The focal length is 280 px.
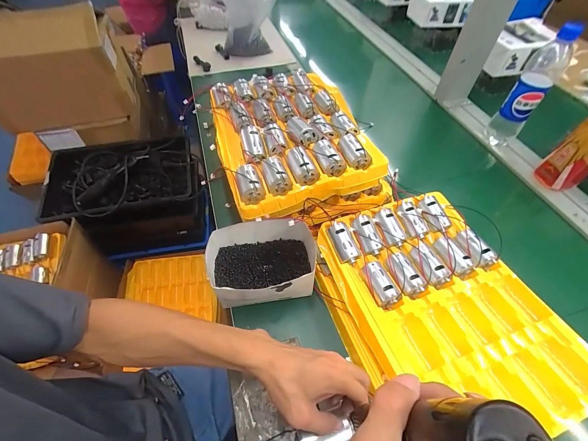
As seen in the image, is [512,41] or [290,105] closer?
[290,105]

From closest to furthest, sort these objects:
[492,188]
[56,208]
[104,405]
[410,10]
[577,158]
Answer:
[104,405], [577,158], [492,188], [56,208], [410,10]

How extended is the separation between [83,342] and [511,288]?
0.558 m

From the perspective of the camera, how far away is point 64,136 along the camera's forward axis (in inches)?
33.65

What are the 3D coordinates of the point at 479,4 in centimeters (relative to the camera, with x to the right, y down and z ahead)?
(40.0, -46.5, 60.0)

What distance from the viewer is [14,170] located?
1.124 metres

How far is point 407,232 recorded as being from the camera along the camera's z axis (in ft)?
1.473

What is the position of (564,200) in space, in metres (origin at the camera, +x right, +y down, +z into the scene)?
(0.542, -0.040, 0.559)

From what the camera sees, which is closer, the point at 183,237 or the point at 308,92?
the point at 308,92

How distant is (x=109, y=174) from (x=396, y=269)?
0.844 m

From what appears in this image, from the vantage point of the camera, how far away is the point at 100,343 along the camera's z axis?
1.041ft

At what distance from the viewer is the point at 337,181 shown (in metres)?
0.413

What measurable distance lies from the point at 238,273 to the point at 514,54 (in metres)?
0.858

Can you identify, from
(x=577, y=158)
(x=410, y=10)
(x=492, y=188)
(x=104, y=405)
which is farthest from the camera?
(x=410, y=10)

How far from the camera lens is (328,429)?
28.0 cm

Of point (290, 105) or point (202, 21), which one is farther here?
point (202, 21)

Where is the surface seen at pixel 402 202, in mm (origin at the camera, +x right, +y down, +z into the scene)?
(184, -31, 470)

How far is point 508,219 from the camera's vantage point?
0.684 metres

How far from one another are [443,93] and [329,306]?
0.676m

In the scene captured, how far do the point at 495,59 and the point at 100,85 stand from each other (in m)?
1.090

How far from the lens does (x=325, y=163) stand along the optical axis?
0.417m

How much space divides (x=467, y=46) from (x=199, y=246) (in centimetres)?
95.4

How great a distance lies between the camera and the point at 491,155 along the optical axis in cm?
67.7
